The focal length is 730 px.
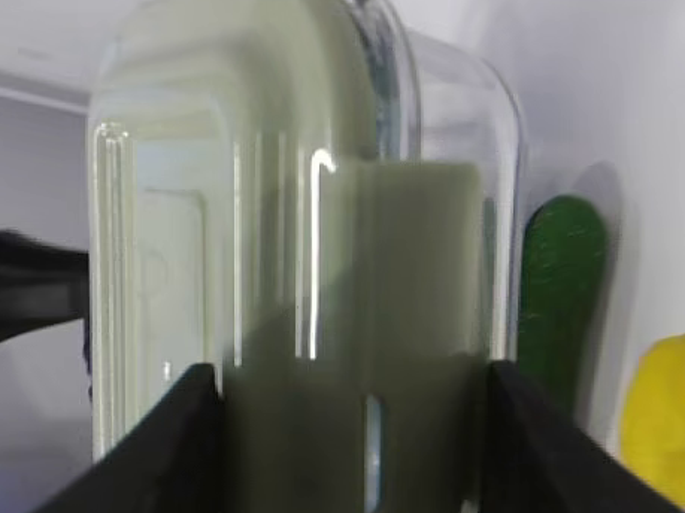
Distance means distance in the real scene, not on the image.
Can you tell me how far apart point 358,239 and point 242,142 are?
2.3cm

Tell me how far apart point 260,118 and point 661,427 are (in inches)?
9.63

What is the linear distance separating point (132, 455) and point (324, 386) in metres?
0.026

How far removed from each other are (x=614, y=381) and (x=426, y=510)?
0.905ft

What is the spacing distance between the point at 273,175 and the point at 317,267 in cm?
1.4

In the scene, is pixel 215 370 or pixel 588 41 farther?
pixel 588 41

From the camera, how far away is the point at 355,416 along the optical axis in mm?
98

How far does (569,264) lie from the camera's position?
0.343 meters

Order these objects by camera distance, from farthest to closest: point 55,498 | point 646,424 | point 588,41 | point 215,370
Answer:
point 588,41 > point 646,424 > point 215,370 > point 55,498

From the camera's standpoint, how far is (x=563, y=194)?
39.5 cm

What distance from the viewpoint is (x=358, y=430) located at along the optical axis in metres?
0.098

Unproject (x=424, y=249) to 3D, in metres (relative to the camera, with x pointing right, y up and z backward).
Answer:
(0.011, 0.001, -0.097)

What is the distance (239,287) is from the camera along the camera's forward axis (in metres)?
0.106

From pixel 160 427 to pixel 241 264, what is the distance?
0.025 meters

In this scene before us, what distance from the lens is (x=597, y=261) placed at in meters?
0.345

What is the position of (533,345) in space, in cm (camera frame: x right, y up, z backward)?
(9.1, -4.2, -34.8)

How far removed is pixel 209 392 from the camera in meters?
0.104

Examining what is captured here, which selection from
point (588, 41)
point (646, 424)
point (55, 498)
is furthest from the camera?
point (588, 41)

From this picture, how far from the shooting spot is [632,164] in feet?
1.173

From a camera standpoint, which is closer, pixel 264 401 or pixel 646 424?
pixel 264 401

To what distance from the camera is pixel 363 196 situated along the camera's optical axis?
94 mm

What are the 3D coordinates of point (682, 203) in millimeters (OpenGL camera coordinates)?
(153, 24, -330)

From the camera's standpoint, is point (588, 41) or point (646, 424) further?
point (588, 41)
